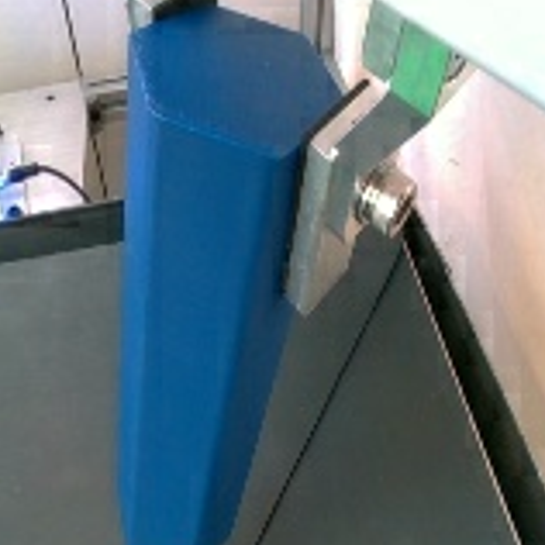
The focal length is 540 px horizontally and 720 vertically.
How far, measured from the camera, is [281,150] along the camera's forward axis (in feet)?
0.347

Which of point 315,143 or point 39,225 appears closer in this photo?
point 315,143

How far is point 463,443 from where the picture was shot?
27.6 cm

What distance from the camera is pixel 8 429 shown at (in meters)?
0.317

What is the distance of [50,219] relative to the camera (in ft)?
1.207

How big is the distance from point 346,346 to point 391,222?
0.238 meters

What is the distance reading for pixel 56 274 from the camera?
31.7cm

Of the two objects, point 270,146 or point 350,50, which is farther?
point 350,50

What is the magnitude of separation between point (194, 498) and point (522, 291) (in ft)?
0.976

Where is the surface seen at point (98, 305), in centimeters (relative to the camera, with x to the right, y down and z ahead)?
(-10.7, 1.5, 32.1)

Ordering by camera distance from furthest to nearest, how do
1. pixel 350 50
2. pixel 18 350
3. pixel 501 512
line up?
pixel 350 50 → pixel 18 350 → pixel 501 512

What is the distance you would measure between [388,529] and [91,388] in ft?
0.598

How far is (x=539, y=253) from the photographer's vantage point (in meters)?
0.363

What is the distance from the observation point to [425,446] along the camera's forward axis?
28.9 cm

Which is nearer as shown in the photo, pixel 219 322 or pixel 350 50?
pixel 219 322

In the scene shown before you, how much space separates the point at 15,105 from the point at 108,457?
51.0 cm

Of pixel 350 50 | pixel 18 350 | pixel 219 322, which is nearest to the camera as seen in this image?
pixel 219 322

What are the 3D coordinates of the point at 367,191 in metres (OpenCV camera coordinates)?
(0.019, -0.012, 0.112)

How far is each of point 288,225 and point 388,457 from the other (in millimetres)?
208

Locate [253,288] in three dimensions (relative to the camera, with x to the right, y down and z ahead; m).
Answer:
(-0.005, 0.003, 0.127)

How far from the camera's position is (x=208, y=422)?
0.146 m

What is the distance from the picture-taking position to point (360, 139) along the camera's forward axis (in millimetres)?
108

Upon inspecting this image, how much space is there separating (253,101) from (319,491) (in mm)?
247
